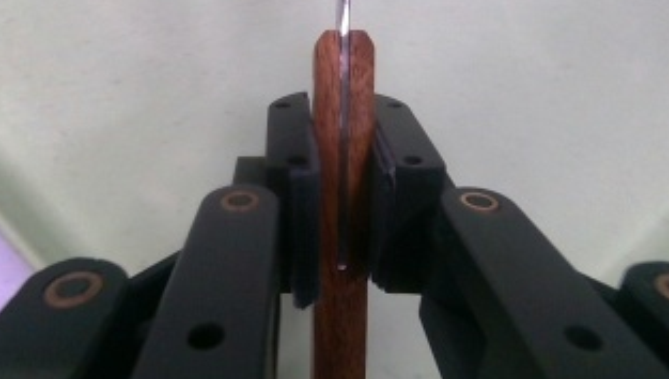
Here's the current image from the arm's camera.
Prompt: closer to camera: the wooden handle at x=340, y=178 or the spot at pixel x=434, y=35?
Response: Looks like the wooden handle at x=340, y=178.

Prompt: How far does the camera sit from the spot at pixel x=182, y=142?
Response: Looks like 11.4 cm.

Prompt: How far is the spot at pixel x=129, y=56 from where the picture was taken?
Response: The camera is 10.9 cm from the spot at pixel x=129, y=56.

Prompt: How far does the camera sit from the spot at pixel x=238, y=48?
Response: Approximately 11.6 cm.

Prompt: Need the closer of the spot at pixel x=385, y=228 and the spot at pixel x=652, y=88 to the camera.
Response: It's the spot at pixel x=385, y=228.

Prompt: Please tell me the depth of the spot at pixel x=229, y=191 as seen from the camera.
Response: The depth is 7.5 cm.

